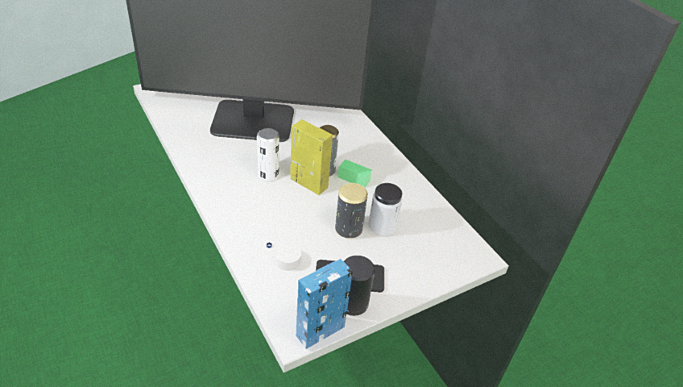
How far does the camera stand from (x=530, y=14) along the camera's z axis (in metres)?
1.318

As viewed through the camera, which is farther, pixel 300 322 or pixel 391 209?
pixel 391 209

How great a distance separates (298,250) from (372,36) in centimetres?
89.5

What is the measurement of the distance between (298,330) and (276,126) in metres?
0.683

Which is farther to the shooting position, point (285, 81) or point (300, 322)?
point (285, 81)

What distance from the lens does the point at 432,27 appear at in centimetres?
163.4

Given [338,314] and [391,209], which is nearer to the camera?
[338,314]

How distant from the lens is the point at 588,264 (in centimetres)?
265.4

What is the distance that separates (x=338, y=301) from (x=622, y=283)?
191.6cm

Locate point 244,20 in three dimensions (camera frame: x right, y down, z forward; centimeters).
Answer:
(-24.0, -42.8, 147.8)

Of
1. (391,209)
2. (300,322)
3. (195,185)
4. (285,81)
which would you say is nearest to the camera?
(300,322)

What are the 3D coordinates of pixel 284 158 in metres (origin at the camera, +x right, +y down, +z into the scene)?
(-0.151, -0.093, 1.585)

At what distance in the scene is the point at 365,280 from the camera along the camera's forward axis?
1156mm

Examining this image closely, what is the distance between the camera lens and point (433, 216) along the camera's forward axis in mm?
1468

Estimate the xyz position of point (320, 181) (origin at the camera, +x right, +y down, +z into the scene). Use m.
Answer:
(-0.052, -0.030, 1.457)

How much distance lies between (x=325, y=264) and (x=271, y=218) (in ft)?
0.631

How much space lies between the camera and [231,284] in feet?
7.950

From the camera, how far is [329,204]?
4.824ft

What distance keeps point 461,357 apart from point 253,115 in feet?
3.488

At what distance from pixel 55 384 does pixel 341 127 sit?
1.342 meters

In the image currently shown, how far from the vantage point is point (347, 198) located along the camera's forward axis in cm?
131.2

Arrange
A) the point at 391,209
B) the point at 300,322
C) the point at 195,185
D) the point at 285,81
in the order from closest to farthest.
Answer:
the point at 300,322, the point at 391,209, the point at 195,185, the point at 285,81

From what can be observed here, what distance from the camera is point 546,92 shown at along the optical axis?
1343 millimetres
